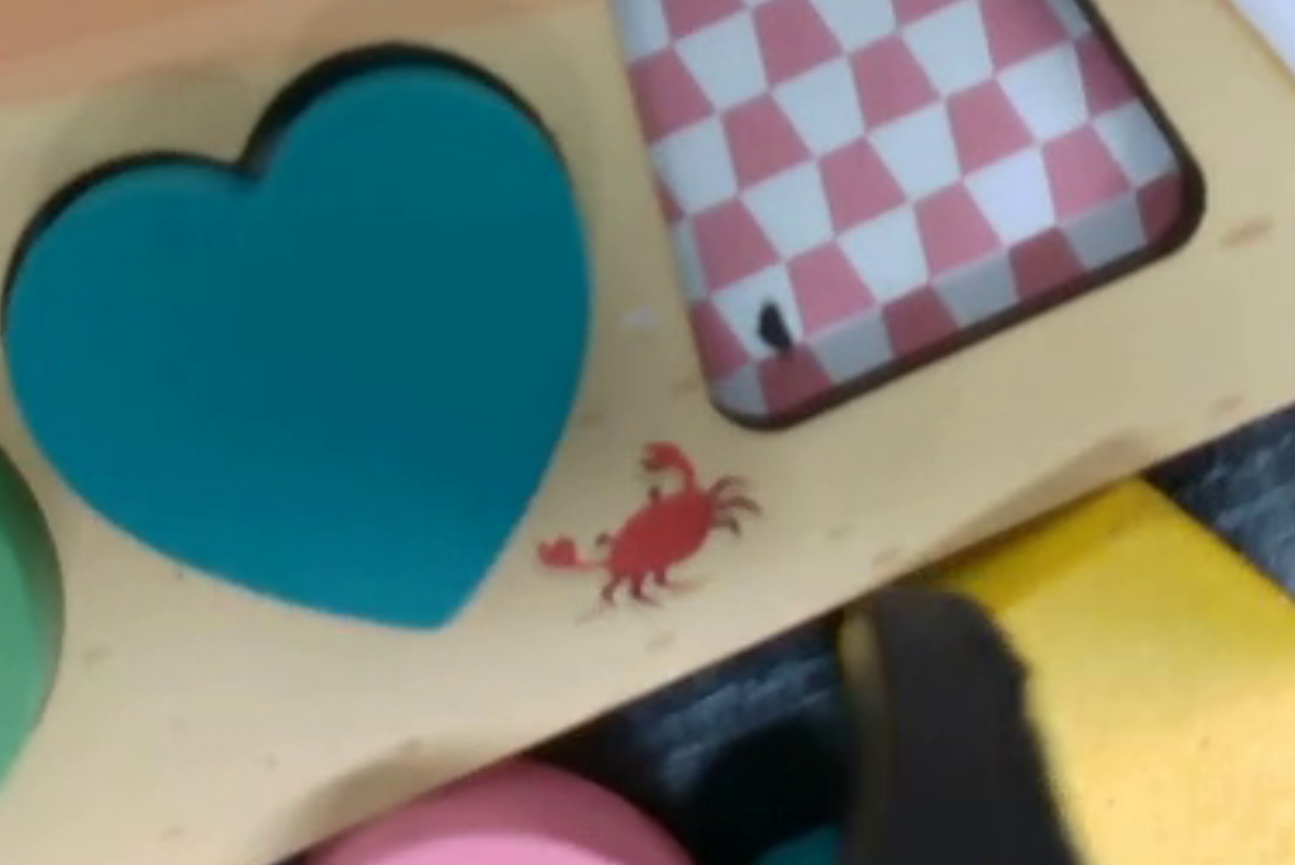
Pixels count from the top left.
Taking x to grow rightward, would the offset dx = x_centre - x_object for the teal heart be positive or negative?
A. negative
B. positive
B
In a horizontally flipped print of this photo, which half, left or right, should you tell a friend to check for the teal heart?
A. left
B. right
B
